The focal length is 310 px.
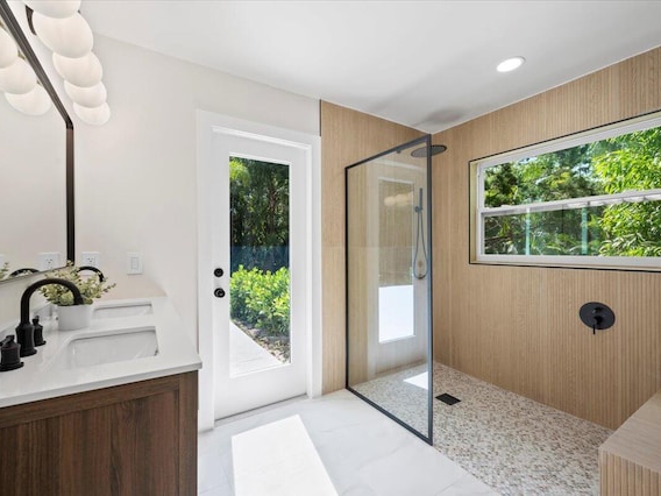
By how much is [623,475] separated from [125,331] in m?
2.03

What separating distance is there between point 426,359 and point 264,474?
1.15 meters

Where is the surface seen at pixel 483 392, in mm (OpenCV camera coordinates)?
(1271, 1210, 2637)

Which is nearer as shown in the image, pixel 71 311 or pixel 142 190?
pixel 71 311

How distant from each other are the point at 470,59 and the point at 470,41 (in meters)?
0.21

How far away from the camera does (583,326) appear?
2.23 meters

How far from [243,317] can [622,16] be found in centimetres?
284

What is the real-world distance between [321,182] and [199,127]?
3.18ft

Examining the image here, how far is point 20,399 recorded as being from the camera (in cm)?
67

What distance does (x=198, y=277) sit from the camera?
79.4 inches

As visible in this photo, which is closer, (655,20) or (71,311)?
(71,311)

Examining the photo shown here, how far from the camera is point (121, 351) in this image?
4.01ft

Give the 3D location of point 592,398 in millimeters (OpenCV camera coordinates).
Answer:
(1790, 1032, 2183)

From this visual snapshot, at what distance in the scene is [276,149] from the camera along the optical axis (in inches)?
94.7

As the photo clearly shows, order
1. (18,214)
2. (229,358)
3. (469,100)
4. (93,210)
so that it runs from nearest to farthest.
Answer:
(18,214), (93,210), (229,358), (469,100)

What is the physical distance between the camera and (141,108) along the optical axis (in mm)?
1842

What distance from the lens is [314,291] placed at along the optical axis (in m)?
2.52

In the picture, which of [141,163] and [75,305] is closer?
[75,305]

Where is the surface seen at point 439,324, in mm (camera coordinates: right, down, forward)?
(1127, 795, 3281)

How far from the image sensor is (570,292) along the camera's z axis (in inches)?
90.6

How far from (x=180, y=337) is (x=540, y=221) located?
2.71 m

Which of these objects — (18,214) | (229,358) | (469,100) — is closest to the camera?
(18,214)

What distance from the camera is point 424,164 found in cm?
195
